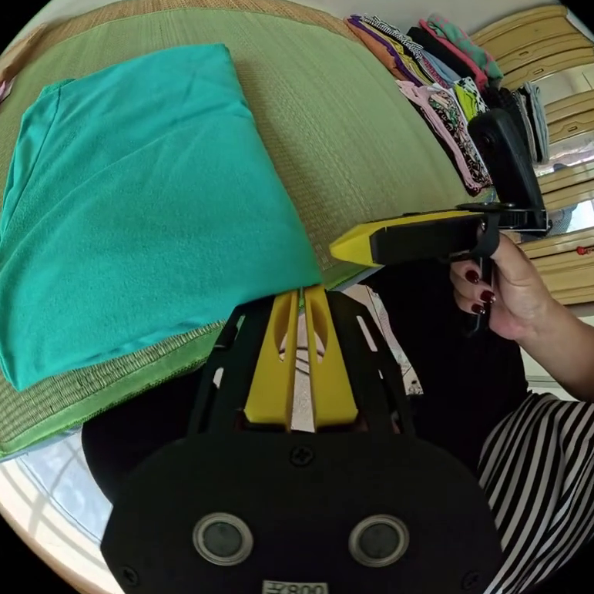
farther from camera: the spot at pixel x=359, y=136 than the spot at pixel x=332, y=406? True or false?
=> True.
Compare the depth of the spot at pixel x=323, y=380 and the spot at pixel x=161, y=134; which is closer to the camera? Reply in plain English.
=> Going with the spot at pixel x=323, y=380.
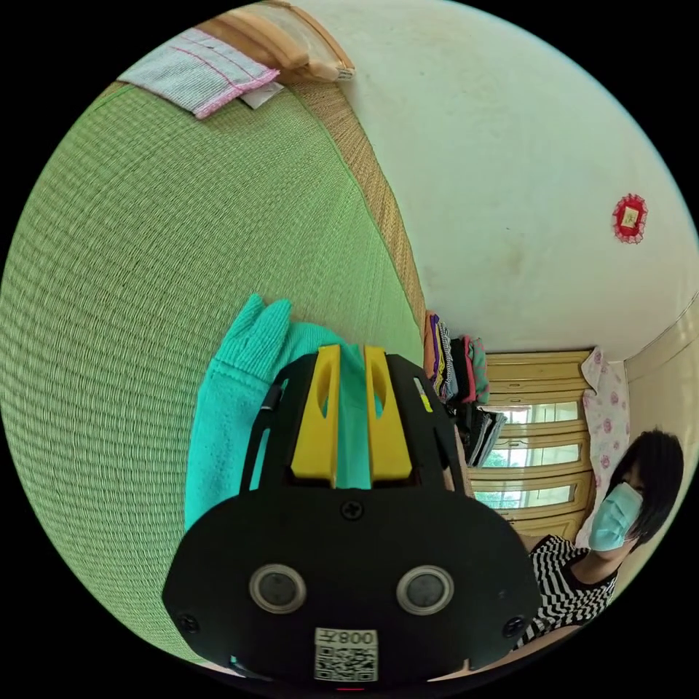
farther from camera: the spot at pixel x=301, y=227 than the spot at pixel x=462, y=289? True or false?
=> False.
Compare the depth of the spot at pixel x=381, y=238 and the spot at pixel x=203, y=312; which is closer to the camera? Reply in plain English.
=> Going with the spot at pixel x=203, y=312.
